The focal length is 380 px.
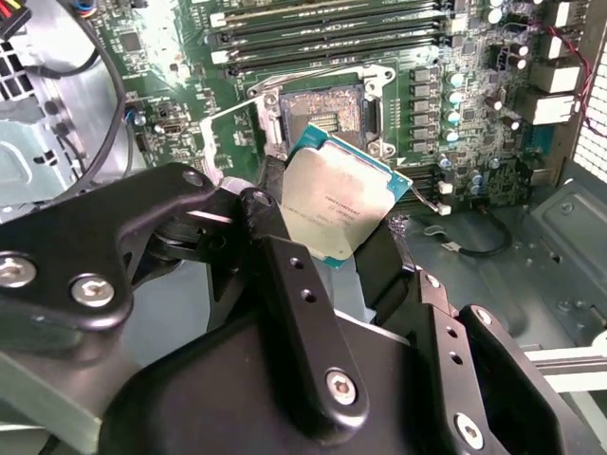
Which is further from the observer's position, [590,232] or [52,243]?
[590,232]

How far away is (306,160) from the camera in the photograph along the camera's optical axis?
0.134 meters

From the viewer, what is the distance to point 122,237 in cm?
7.5

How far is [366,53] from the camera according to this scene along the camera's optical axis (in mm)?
248

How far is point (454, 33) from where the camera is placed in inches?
9.41

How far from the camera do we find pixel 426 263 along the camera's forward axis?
0.914ft

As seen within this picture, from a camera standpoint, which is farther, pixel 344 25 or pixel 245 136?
pixel 245 136

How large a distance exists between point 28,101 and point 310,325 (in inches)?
9.08

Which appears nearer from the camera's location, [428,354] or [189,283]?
[428,354]

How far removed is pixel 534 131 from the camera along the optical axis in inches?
10.70

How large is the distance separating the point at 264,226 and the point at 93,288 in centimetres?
4.8

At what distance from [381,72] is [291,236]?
0.525 feet

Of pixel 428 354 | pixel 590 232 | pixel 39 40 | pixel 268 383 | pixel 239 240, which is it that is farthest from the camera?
pixel 39 40

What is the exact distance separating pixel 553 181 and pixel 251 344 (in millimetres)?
283

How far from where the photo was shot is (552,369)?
7.62 inches

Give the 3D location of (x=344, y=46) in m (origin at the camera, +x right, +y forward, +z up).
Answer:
(0.028, 0.246, 0.118)

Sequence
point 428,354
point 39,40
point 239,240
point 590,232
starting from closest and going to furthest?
point 428,354 < point 239,240 < point 590,232 < point 39,40

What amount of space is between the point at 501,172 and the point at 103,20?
0.306 meters

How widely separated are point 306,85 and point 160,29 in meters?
0.102

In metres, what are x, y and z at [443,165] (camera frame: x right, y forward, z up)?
(0.108, 0.286, 0.046)

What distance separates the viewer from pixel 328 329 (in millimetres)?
73

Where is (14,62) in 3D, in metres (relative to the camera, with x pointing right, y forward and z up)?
(-0.197, 0.254, 0.112)

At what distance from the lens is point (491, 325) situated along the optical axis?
107 millimetres
